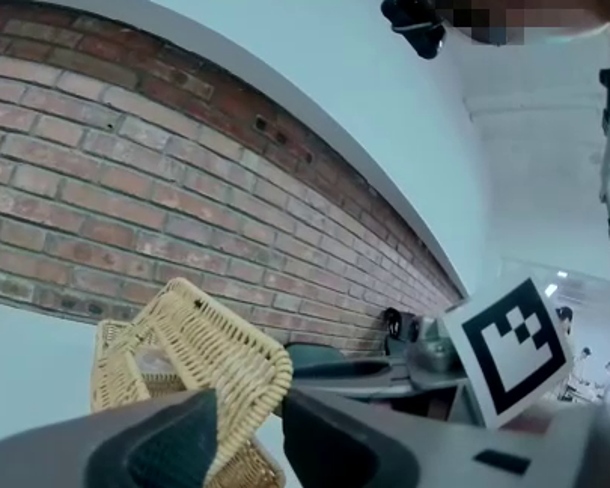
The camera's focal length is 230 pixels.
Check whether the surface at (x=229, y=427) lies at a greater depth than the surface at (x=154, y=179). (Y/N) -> N.
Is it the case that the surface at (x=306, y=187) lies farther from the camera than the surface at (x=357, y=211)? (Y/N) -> N.
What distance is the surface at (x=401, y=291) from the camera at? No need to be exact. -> Approximately 1266 mm.
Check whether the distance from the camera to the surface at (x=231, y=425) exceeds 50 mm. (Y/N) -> Y.
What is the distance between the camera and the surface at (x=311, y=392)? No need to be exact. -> Approximately 83 mm.
